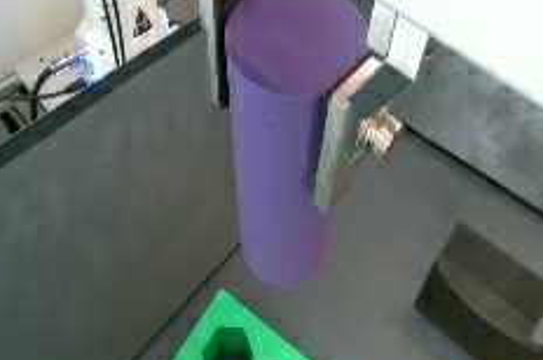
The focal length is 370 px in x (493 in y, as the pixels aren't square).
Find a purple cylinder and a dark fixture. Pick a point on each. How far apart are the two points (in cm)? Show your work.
Purple cylinder: pixel (279, 141), depth: about 12.8 cm
Dark fixture: pixel (490, 300), depth: about 45.1 cm
Gap across the image: about 30.2 cm
Depth gap = 45.1 - 12.8 = 32.3 cm
Total distance = sqrt(gap across the image^2 + depth gap^2) = sqrt(30.2^2 + 32.3^2) = 44.2 cm
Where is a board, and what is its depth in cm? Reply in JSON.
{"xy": [216, 316], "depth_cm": 39.9}
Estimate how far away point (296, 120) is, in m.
0.122
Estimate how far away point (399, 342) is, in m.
0.434
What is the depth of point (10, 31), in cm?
76.2
